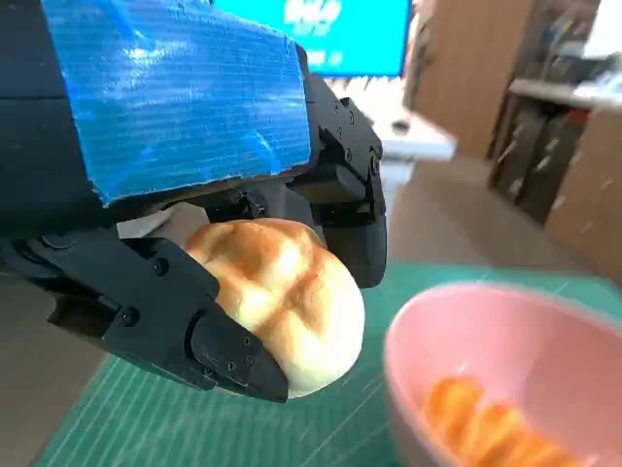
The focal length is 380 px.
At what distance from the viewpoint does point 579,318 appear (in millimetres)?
281

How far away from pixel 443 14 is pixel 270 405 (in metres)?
3.848

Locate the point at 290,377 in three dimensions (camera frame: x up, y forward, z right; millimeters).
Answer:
(-42, 112, -6)

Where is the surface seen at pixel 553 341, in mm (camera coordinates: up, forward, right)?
(-81, 291, 188)

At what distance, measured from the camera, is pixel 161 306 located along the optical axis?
0.266 ft

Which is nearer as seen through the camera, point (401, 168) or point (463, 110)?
point (401, 168)

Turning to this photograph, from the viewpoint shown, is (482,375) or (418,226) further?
(418,226)

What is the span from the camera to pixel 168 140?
6.2 cm

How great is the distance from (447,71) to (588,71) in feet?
3.880

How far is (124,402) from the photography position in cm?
28.0

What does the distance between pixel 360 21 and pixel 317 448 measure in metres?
1.090

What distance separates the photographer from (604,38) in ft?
7.796

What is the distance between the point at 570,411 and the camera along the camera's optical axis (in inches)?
10.76

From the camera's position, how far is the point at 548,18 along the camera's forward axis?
110.53 inches

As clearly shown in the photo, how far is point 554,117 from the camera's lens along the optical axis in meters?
2.396

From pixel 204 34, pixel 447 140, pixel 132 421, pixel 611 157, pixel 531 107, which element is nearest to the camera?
pixel 204 34

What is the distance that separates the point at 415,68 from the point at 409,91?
0.213 meters

